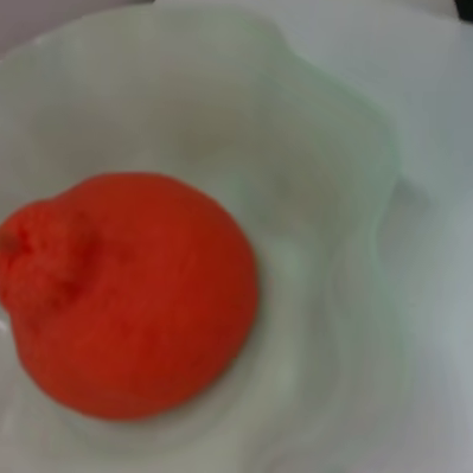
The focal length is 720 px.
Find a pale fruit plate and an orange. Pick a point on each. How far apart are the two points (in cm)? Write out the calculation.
Pale fruit plate: pixel (321, 146), depth ≈ 24.0 cm
Orange: pixel (126, 291), depth ≈ 21.3 cm
Difference in the image plane ≈ 7.4 cm
Depth difference = 24.0 - 21.3 = 2.7 cm
Distance = sqrt(difference in the image plane^2 + depth difference^2) = sqrt(7.4^2 + 2.7^2) = 7.9 cm
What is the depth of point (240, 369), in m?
0.249
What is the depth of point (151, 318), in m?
0.215
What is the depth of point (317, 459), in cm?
22.9
